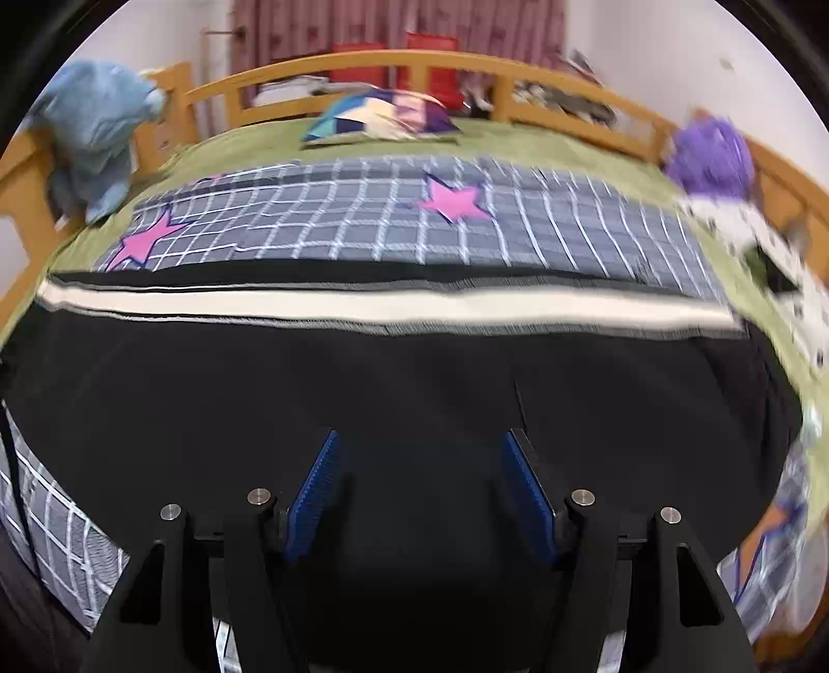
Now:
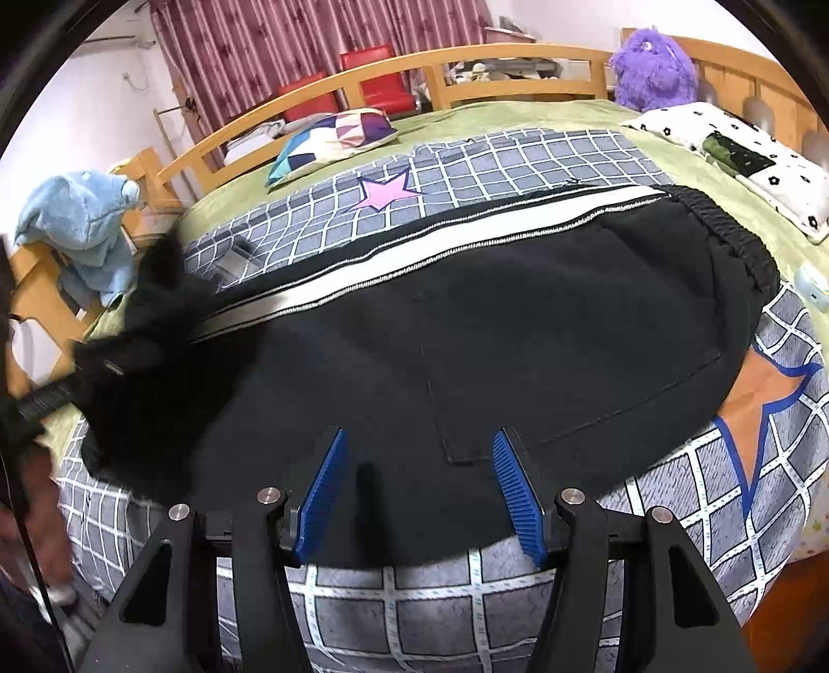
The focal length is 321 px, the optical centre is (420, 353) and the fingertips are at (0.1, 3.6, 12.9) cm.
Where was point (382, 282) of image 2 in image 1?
[477, 335]
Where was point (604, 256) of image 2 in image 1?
[693, 378]
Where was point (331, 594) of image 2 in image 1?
out of view
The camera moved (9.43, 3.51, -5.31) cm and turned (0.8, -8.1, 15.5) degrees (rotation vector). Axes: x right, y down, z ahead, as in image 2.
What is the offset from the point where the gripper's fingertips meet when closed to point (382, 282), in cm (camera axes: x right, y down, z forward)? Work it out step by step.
Match in image 1: (477, 335)
Lens distortion: small
Without the rotation = (477, 335) rotated by (-0.8, 8.1, -15.5) degrees = (518, 318)
Disparity in x = 518 - 382 = 136 px
Pixels from centre = 518 - 420 = 98 px
Depth = (focal length * move right - pixels from centre * move ahead) / disparity = (321 * 9.43 - 98 * (-5.31)) / 136 = (3027.03 - (-520.38)) / 136 = 3547.41 / 136 = 26.1 cm
Right of the camera = (x - centre x) * depth / focal length = (382 - 420) * 26.1 / 321 = -3.1 cm
Down from the camera = (y - centre y) * depth / focal length = (282 - 353) * 26.1 / 321 = -5.8 cm
From the fingertips = (right, down, depth) - fingertips = (-3.1, -5.8, 26.1) - (0.1, 3.6, 12.9) = (-3.2, -9.4, 13.2) cm
Would closing now pinch that exact spot? no
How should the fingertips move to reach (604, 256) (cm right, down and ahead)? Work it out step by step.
Match in image 1: (693, 378)
Lens distortion: too large to triangulate
Estimated depth ≈ 19.7 cm
Right of the camera ≈ 13.4 cm
Down from the camera ≈ -7.0 cm
From the fingertips = (right, down, depth) - fingertips = (13.4, -7.0, 19.7) - (0.1, 3.6, 12.9) = (13.3, -10.6, 6.8) cm
Would closing now pinch that exact spot? no
